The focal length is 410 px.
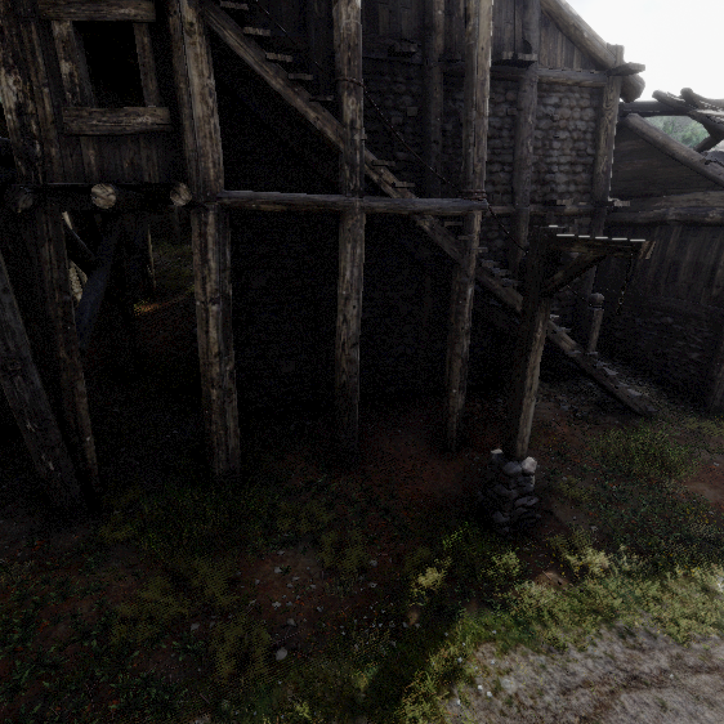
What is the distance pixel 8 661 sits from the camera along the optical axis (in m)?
4.41

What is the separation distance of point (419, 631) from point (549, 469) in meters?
4.83

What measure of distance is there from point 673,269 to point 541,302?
934cm

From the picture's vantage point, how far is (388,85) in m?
8.62

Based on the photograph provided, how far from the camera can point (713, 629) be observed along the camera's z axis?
16.9 feet

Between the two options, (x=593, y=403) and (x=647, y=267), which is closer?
(x=593, y=403)

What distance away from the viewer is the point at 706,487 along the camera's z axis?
830 centimetres

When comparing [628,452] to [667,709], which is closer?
[667,709]

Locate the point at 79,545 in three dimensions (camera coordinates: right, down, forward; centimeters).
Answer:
(-424, 275, 606)

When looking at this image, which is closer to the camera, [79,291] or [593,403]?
[593,403]

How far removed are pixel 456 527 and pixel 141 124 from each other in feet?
25.2

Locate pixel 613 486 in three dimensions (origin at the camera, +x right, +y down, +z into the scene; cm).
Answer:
(497, 247, 822)

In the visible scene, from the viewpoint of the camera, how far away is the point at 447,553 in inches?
247

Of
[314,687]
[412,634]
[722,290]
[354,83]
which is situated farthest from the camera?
[722,290]

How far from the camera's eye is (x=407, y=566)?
5.92 meters

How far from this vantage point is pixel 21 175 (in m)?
5.51

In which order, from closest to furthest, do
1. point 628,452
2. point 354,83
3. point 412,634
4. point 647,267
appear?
point 412,634 → point 354,83 → point 628,452 → point 647,267

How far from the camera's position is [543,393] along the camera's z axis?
1165 centimetres

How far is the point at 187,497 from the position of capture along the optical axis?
6.24 metres

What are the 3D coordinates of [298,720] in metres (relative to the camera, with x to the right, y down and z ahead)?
(-0.64, 3.58, 4.06)

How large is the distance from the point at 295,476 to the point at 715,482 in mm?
8466

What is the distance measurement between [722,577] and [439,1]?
36.8ft

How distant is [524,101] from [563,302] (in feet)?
17.1
